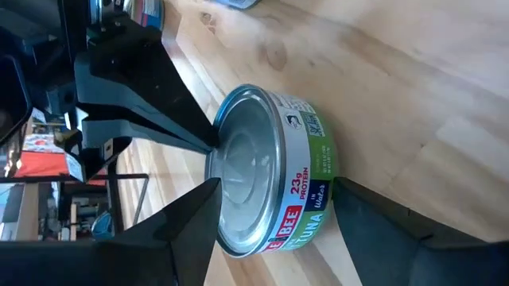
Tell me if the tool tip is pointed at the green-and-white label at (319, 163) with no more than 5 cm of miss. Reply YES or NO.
YES.

